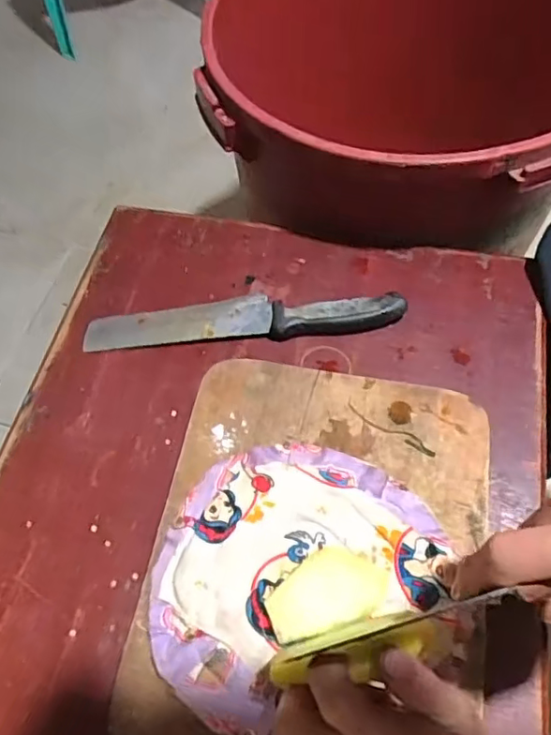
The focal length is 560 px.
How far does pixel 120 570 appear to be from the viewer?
43.2cm

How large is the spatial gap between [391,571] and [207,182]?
1.110 meters

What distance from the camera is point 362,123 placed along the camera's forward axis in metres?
1.017

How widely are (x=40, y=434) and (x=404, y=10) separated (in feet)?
2.468

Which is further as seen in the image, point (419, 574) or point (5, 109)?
point (5, 109)

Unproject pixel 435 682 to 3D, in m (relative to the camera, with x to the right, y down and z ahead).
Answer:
(0.082, 0.162, 0.290)

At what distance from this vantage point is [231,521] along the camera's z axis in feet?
1.344

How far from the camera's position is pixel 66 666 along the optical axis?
40.0cm

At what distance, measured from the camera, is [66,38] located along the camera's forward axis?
141.2 centimetres

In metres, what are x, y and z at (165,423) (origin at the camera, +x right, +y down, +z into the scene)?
(-0.096, 0.048, 0.489)

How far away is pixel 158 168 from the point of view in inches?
51.58

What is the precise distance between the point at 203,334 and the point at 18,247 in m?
0.872

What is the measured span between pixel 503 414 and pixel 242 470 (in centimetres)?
22.9

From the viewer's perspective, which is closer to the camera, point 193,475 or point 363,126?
point 193,475

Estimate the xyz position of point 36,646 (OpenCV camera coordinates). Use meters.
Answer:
(-0.174, 0.202, 0.408)

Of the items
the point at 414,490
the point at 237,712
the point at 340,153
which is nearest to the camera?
the point at 237,712

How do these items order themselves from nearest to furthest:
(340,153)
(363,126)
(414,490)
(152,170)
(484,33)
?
(414,490) → (340,153) → (484,33) → (363,126) → (152,170)

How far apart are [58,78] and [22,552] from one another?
4.491 feet

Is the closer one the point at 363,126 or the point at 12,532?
the point at 12,532

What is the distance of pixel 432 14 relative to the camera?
31.44 inches

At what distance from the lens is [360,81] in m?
0.930

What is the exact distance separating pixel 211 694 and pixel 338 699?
0.126 metres

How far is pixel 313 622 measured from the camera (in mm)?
373
